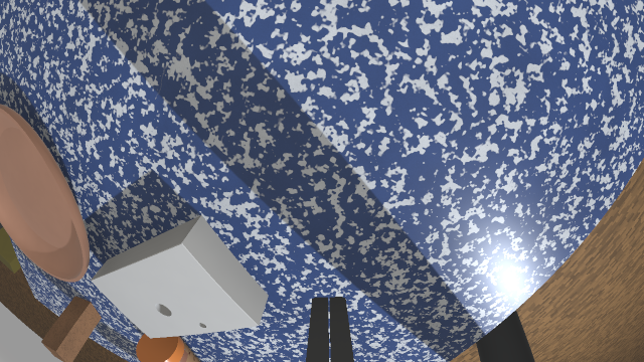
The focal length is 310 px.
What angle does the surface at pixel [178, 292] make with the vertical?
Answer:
90 deg
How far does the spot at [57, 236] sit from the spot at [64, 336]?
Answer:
13.2 cm
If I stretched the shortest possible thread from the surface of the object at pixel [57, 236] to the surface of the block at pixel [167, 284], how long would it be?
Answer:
1.1 cm
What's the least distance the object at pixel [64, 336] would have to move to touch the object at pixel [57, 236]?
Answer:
6.6 cm
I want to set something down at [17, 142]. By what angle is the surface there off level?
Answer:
0 deg
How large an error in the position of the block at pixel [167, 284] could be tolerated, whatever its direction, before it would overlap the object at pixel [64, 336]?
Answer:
12.7 cm
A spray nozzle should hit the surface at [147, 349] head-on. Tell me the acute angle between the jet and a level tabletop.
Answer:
0 deg
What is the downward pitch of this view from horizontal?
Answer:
61 deg
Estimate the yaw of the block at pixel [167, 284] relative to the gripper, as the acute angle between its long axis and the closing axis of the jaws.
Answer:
27 deg
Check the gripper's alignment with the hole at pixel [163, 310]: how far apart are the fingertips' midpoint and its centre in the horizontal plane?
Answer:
17.1 cm
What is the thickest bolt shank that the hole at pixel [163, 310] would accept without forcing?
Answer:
1.6 cm
